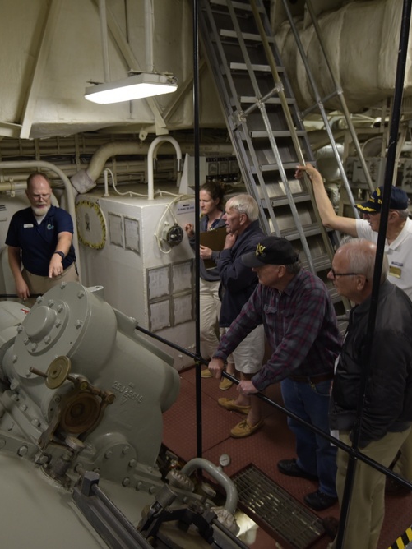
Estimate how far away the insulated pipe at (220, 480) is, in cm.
234.2
